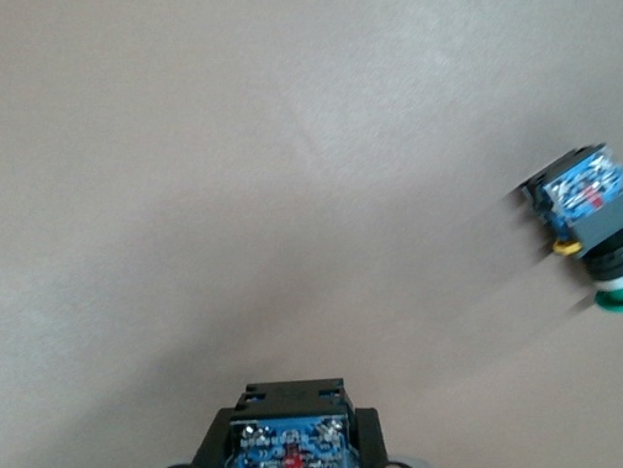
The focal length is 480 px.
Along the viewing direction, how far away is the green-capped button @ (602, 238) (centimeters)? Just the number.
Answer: 22.1
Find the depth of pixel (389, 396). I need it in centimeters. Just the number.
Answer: 26.0
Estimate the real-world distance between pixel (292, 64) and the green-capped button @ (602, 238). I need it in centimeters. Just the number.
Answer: 17.1
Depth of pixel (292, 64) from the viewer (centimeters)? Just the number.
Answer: 23.9
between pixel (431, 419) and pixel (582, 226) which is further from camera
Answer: pixel (431, 419)
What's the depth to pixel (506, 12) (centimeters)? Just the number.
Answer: 23.5
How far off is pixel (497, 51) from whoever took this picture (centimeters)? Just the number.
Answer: 23.7
